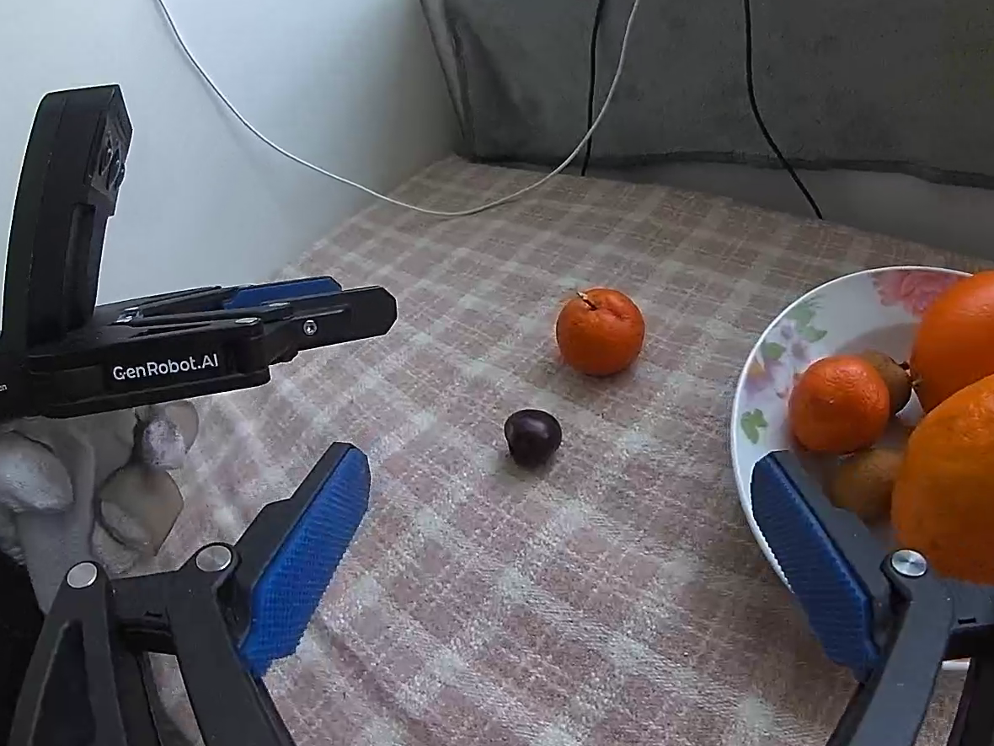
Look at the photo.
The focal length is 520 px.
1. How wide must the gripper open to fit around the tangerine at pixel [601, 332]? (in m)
I'd say 0.041 metres.
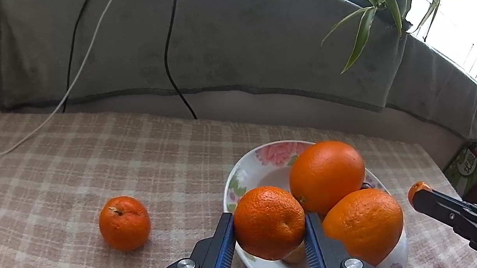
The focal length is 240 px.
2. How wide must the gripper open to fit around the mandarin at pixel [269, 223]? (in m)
I'd say 0.033 metres.
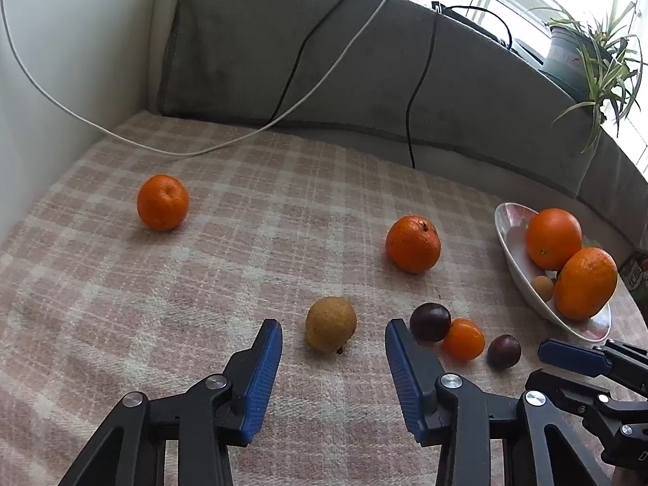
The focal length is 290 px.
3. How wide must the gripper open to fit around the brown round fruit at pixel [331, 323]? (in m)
I'd say 0.026 metres.
